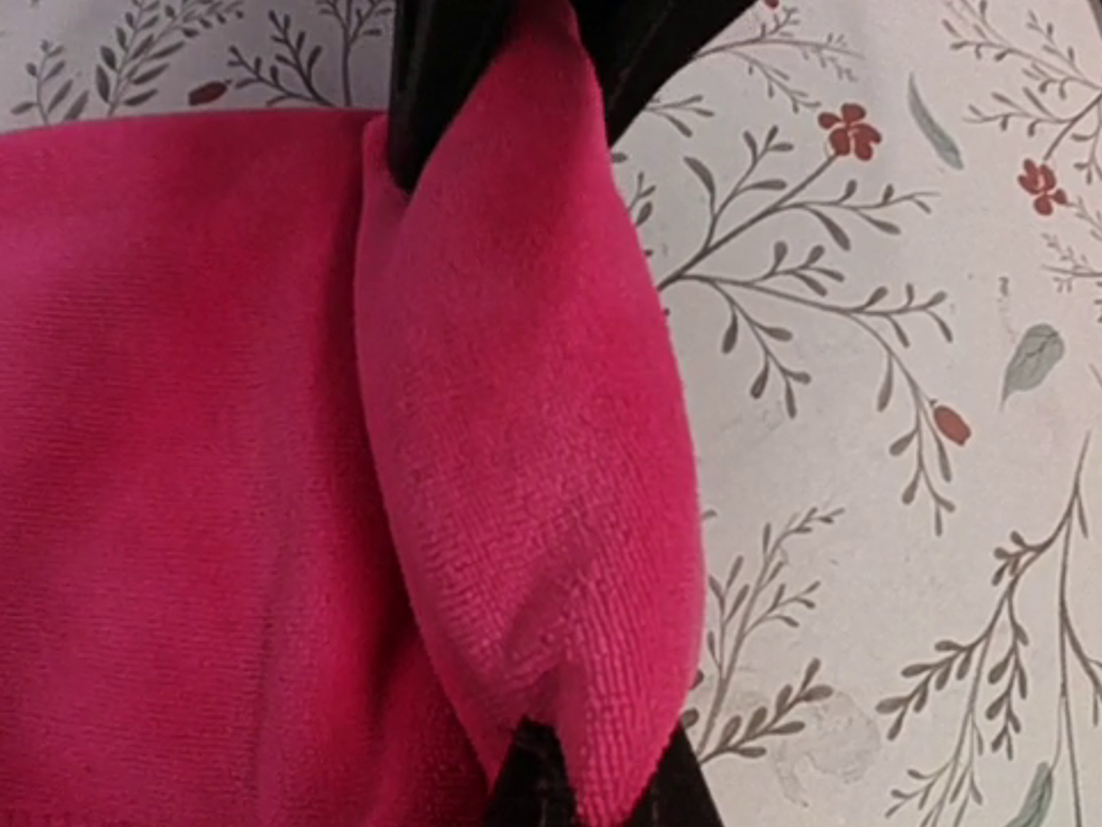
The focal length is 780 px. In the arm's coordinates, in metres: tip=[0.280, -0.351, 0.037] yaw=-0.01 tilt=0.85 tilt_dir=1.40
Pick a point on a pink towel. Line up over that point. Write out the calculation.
Pink towel: at (230, 594)
Spot straight below the gripper: (600, 742)
Error right in the picture: about -0.056 m
Error up in the picture: about 0.018 m
Picture right, in the arm's axes = (cos(yaw), sin(yaw)) = (cos(-0.01), sin(-0.01)) = (1.000, -0.010)
Picture up, in the arm's axes = (-sin(yaw), cos(yaw)) = (0.010, 1.000)
Move = error right * picture right + error up * picture up = -0.056 * (1.000, -0.010) + 0.018 * (0.010, 1.000) = (-0.056, 0.019) m
New position = tip + move = (0.280, -0.351) + (-0.056, 0.019) = (0.224, -0.332) m
Length of the move = sqrt((-0.056)^2 + 0.019^2) = 0.059 m
Lined up before moving (within 0.02 m)? 0.059 >= 0.02, so no
